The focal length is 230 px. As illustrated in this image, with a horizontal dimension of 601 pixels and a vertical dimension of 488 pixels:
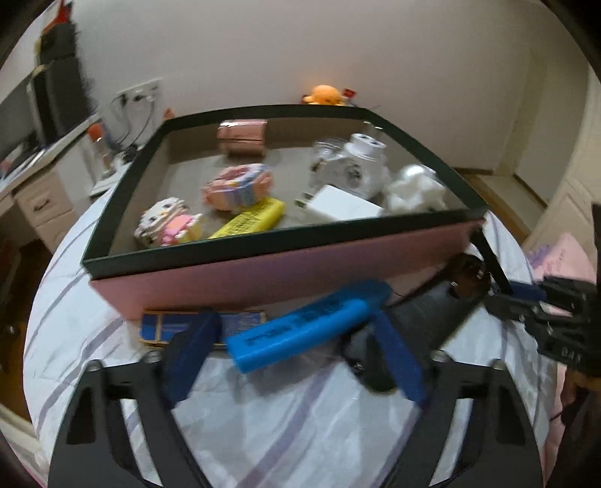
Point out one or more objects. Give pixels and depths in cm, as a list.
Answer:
- blue marker (308,325): 10.2 cm

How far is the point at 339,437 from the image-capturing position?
8.4cm

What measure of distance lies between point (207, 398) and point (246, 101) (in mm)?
1239

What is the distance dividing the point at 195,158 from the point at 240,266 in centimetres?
21.2

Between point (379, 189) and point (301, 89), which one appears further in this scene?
point (301, 89)

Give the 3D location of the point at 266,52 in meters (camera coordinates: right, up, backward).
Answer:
(-0.139, 0.944, -0.827)

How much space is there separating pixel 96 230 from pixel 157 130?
0.16m

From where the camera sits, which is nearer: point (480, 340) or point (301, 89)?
point (480, 340)

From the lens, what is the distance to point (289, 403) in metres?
0.10

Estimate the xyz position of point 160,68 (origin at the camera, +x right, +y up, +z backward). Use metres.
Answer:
(-0.631, 0.841, -0.706)

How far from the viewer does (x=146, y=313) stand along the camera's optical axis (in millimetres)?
111

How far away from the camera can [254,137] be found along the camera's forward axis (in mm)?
225

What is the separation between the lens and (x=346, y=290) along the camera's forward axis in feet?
0.41

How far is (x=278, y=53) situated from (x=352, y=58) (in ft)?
1.38

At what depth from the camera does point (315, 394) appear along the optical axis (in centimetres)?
10.1

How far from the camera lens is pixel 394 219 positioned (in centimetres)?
10.8

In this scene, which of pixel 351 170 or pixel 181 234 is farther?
pixel 351 170

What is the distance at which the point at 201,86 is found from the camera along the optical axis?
0.86m
